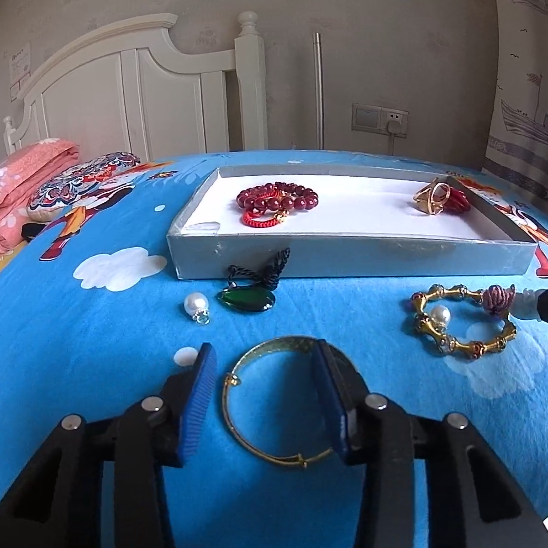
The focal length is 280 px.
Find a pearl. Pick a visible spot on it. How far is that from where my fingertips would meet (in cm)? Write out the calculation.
Where the fingertips would meet: at (263, 355), depth ≈ 13.1 cm
Pearl: at (195, 303), depth ≈ 15.3 cm
Forward = object depth − fingertip depth = 15.3 − 13.1 = 2.2 cm
Right of the fingertips ≈ -3.8 cm
Down from the fingertips ≈ -2.3 cm
Straight-line distance = √(forward² + right² + down²) = √(2.2² + (-3.8)² + (-2.3)²) = 5.0 cm
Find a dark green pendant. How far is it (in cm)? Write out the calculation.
Pixel: (248, 299)
Edges: (217, 298), (275, 299)
Size in the image = √((275 − 217)² + (299 − 298)²) = 58 px
Actual size ≈ 3.4 cm
Depth = focal length × actual size ÷ size in the image = 280 × 3.4 ÷ 58 = 16.4 cm
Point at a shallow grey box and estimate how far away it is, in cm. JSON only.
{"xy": [197, 255], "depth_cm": 17.2}
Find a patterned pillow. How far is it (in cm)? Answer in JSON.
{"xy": [63, 190], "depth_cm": 55.8}
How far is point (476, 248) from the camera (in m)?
0.157
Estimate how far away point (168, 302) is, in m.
0.170
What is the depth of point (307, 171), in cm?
30.0
